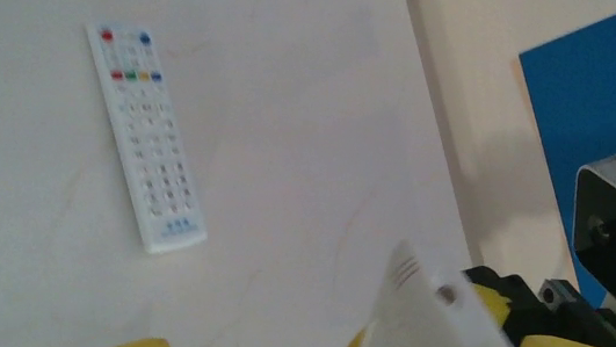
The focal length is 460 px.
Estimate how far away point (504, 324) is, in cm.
16.1
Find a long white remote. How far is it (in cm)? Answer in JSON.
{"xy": [124, 53], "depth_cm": 35.1}
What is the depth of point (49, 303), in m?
0.294
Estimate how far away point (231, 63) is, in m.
0.449
